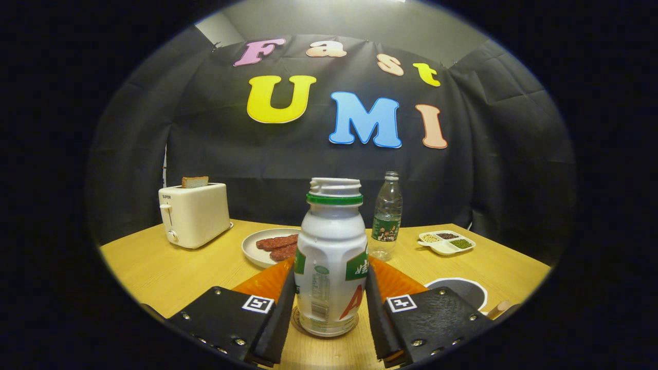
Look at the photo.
- the surface at (307, 97) minus the surface at (384, 202) depth (meters): 0.238
- the upright white bottle at (329, 259) vs the surface at (257, 195) farther: surface at (257, 195)
- the surface at (313, 282) z-depth (meters): 0.093
- nearer to lens (the surface at (430, 216) / the surface at (193, 181)): surface at (193, 181)
- the surface at (408, 93) depth value (meters): 0.609
